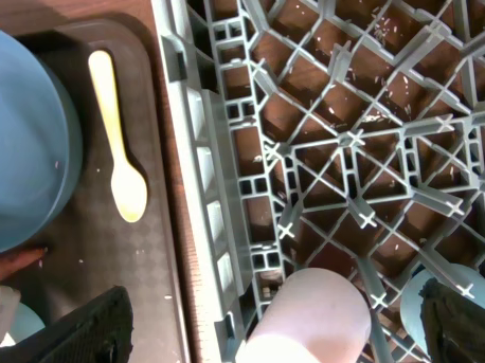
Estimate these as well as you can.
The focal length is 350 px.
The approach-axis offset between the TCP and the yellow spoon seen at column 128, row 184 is 22 centimeters.
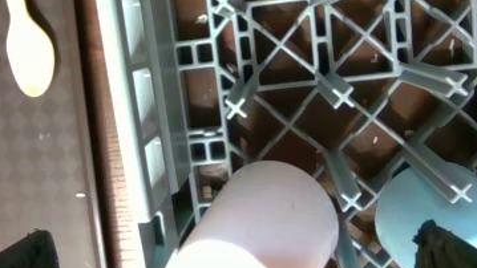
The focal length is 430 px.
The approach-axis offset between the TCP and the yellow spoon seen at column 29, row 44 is 23 centimeters.
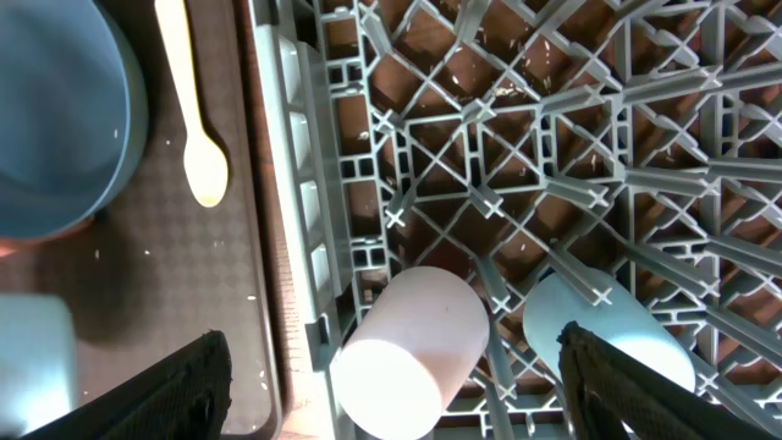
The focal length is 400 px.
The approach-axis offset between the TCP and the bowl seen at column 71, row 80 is 25 centimeters.
